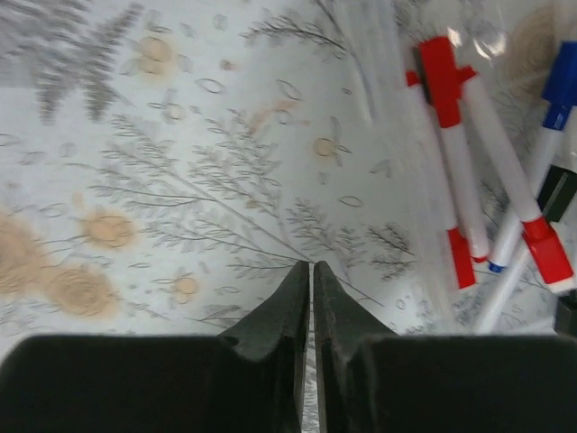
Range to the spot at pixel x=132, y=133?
Around 0.169 m
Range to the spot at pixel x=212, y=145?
Around 0.172 m
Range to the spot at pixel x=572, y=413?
Around 0.028 m
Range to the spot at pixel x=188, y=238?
Around 0.189 m
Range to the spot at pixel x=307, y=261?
Around 0.197 m
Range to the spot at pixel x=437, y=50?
Around 0.144 m
